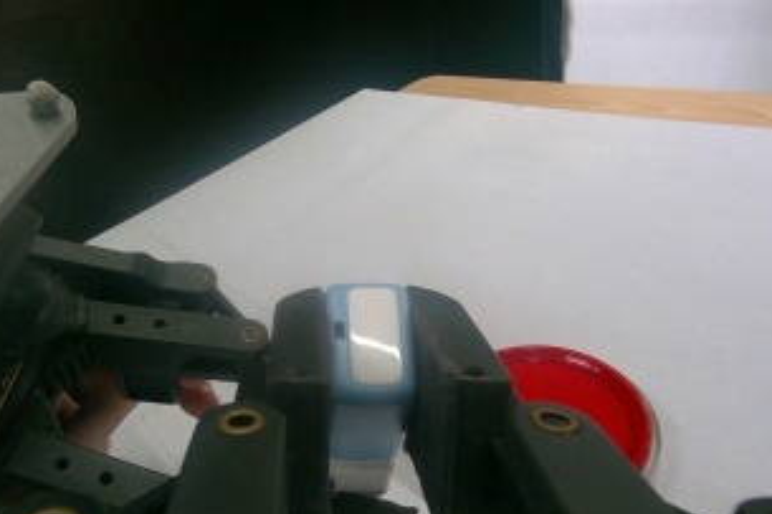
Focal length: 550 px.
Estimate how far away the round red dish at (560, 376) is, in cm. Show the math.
True size: about 6.4 cm
Edges: (509, 347), (656, 437)
Size in pixels = sqrt((656 - 509)^2 + (437 - 347)^2) = 172 px
Depth = focal length * true size / size in pixels = 550 * 6.4 / 172 = 20.5 cm
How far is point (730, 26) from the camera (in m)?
1.281
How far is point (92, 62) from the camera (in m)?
1.017
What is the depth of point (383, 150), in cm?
46.5
